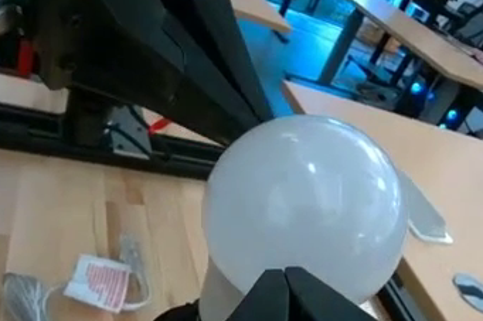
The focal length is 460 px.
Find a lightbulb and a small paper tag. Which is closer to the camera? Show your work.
Lightbulb: at (305, 198), depth ≈ 11.9 cm
Small paper tag: at (98, 286), depth ≈ 42.3 cm
Comparison: 11.9 < 42.3
Closer: lightbulb
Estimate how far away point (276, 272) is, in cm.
10.2
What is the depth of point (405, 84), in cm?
364.5
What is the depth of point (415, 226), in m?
0.767
